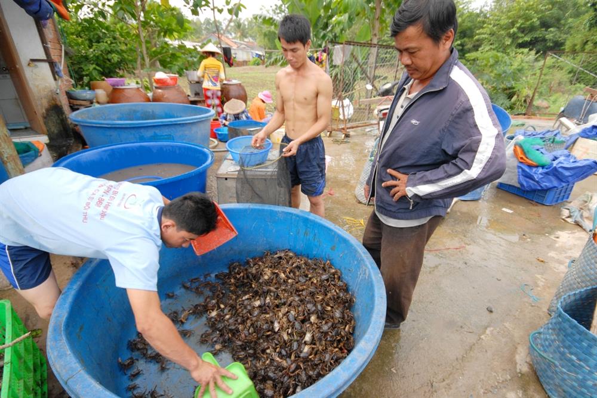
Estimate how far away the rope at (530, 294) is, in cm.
274.6
